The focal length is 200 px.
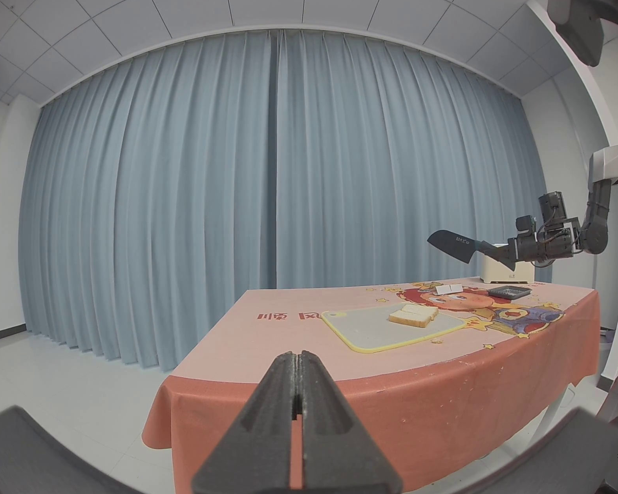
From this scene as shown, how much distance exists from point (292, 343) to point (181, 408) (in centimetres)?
18.5

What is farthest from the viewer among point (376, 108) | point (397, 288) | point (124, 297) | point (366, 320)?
point (376, 108)

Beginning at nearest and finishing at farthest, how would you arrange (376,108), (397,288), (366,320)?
(366,320) < (397,288) < (376,108)

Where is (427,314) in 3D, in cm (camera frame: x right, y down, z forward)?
(24.1, 13.4, 37.1)

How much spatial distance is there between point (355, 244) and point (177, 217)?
116.9cm

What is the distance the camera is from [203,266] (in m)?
1.174

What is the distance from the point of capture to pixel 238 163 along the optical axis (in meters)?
1.206

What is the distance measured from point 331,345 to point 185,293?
47.90 inches

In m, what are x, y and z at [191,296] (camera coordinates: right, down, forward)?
(-0.762, 0.321, 1.185)

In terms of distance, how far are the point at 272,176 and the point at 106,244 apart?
130.8 cm

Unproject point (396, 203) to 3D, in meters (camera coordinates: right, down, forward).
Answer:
(0.595, -0.294, 1.323)

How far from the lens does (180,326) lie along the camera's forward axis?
3.728 ft

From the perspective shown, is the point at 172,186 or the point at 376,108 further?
the point at 376,108

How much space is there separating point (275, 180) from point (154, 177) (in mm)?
851

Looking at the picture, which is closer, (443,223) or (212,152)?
(212,152)

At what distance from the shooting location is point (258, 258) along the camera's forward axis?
1186mm

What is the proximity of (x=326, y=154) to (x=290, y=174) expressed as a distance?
0.288m

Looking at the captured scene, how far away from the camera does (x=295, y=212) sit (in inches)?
50.07

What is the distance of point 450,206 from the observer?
1.385m

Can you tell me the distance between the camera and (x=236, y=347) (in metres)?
0.277

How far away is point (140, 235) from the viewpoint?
1.122 meters

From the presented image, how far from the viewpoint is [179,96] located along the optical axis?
1.162 meters

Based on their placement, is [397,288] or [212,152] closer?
[397,288]
